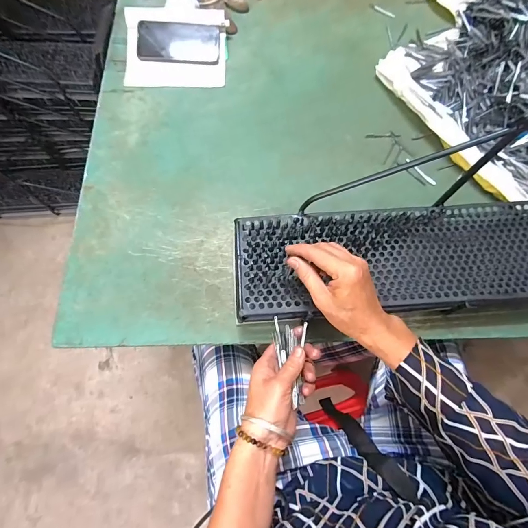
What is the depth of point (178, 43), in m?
0.650
